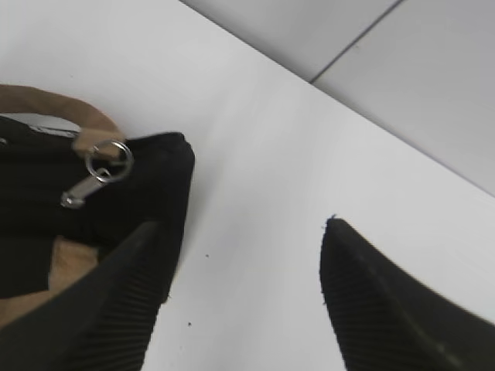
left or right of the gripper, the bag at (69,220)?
left
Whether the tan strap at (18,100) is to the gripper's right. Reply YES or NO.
NO
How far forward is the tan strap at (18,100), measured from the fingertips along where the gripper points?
25.4 cm
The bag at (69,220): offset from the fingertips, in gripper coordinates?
left: 15.2 cm, down: 10.6 cm, forward: 19.4 cm
